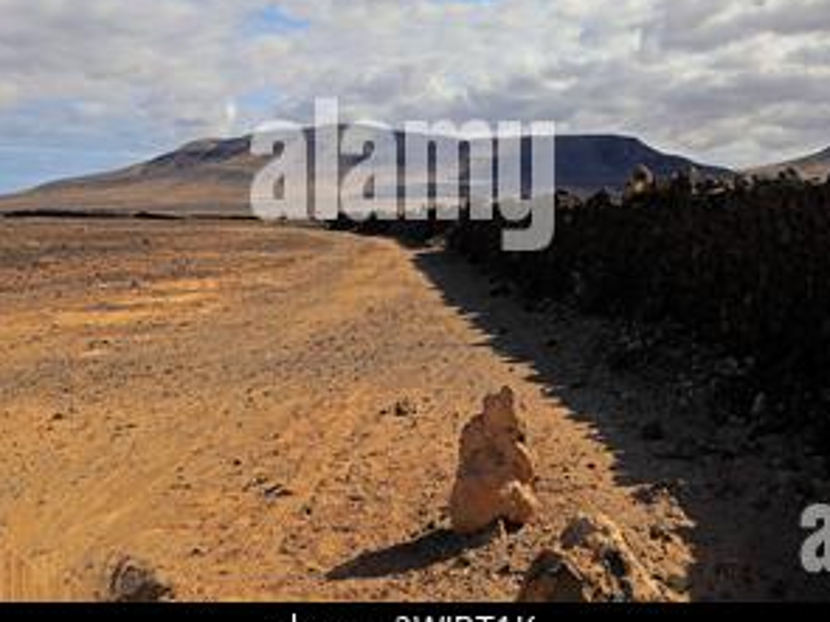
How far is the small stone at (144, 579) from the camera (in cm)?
642.8
